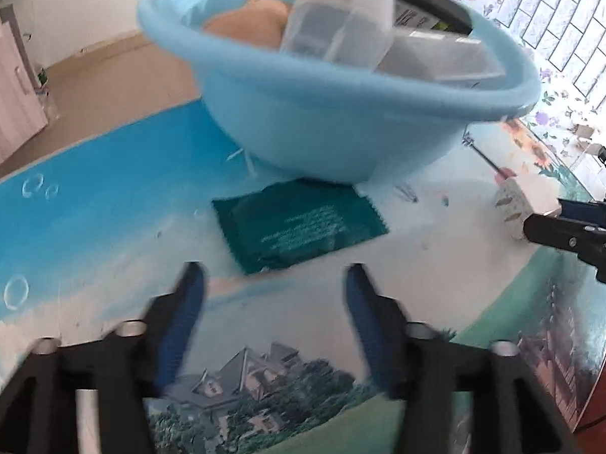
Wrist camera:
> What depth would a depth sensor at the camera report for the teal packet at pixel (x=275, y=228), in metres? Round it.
0.16 m
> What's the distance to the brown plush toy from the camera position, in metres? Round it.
0.13 m
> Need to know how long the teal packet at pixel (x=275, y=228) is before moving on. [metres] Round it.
0.08 m
